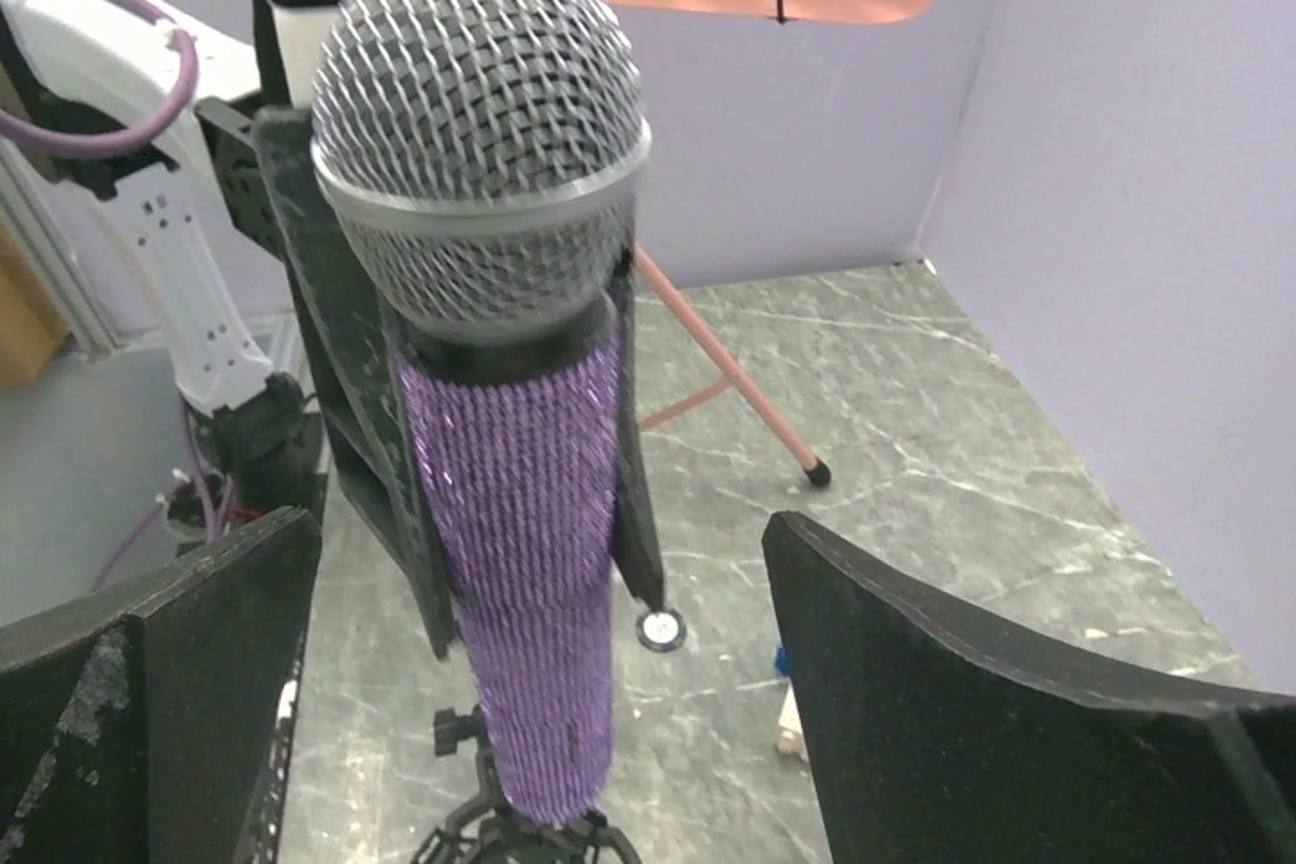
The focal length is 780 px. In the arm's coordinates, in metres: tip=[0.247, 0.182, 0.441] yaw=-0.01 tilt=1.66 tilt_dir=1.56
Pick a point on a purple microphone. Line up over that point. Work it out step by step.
Purple microphone: at (481, 130)
Where the gripper would land: (550, 637)
Error right in the picture ≈ -0.003 m
Error up in the picture ≈ 0.019 m
Picture right, in the arm's axes = (cos(yaw), sin(yaw)) = (cos(-0.01), sin(-0.01)) = (1.000, -0.010)
Picture up, in the arm's axes = (-sin(yaw), cos(yaw)) = (0.010, 1.000)
Move = error right * picture right + error up * picture up = -0.003 * (1.000, -0.010) + 0.019 * (0.010, 1.000) = (-0.003, 0.019) m
Target = tip + move = (0.247, 0.182) + (-0.003, 0.019) = (0.244, 0.201) m
Distance to move = sqrt((-0.003)^2 + 0.019^2) = 0.019 m
Lined up before moving (within 0.02 m)? 0.019 < 0.02, so yes
